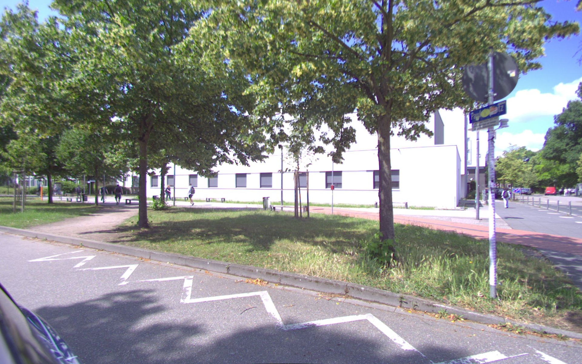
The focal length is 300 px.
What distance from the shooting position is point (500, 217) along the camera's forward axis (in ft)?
48.4

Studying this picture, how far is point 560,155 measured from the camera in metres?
53.7

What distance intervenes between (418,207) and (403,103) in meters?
18.4

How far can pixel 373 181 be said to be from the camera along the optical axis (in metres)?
24.5

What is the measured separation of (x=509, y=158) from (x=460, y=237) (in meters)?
35.3

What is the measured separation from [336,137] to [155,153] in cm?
685

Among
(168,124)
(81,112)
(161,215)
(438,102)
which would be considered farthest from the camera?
(161,215)

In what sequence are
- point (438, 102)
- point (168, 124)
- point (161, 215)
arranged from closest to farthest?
point (438, 102) → point (168, 124) → point (161, 215)

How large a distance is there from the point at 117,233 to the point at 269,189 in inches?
839

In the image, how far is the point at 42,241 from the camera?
26.1ft

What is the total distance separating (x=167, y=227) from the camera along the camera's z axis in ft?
33.3

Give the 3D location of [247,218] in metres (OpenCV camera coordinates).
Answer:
(-1.67, 1.57, 12.99)

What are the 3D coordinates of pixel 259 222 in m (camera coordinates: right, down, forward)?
(-1.05, 1.56, 11.80)

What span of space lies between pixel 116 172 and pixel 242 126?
54.8ft

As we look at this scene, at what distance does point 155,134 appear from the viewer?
10864 millimetres

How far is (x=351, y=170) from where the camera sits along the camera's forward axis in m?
25.3

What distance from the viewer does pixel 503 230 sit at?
1026cm

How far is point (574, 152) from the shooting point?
52.0 meters

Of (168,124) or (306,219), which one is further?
(306,219)

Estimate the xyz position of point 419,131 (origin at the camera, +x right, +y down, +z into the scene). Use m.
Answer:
(2.42, -0.88, 5.48)

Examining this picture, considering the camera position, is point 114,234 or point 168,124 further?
point 168,124

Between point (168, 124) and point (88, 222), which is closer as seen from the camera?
point (168, 124)

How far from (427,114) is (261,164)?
6.99m
